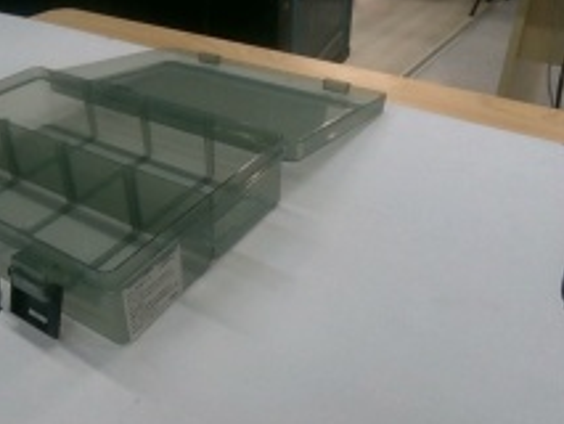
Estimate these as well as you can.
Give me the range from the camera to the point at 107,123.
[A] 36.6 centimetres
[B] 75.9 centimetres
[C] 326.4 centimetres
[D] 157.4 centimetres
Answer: A
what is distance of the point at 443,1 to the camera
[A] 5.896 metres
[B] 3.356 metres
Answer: B
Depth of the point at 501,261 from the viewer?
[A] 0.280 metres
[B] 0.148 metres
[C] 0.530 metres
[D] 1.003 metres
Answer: A
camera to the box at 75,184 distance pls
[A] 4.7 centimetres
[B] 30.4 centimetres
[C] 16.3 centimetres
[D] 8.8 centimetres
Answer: B
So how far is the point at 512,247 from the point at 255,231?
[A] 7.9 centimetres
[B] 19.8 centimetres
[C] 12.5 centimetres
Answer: C
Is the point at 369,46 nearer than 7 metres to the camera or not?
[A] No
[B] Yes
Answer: B
